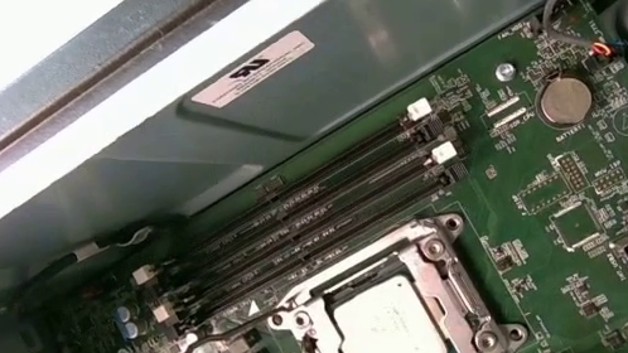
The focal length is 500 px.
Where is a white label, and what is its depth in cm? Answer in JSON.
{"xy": [235, 83], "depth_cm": 12.0}
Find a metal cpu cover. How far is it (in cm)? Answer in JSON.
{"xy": [397, 310], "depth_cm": 21.9}
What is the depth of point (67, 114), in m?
0.085
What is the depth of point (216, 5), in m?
0.079
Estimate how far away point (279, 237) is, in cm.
23.4
